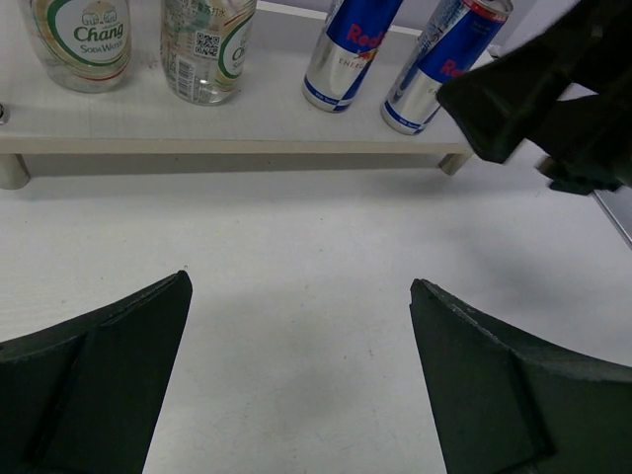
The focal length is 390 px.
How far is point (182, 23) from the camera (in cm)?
26.1
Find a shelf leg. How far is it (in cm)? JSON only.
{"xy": [18, 170], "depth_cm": 29.1}
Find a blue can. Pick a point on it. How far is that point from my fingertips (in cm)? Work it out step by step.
Where the fingertips would meet: at (299, 285), depth ≈ 14.9 cm
Blue can: at (356, 24), depth ≈ 30.2 cm
Forward = object depth − fingertip depth = 30.2 − 14.9 = 15.3 cm
Right of the fingertips ≈ 3.9 cm
Down from the fingertips ≈ -18.7 cm
Distance = √(forward² + right² + down²) = √(15.3² + 3.9² + (-18.7)²) = 24.5 cm
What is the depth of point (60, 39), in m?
0.25
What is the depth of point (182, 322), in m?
0.14
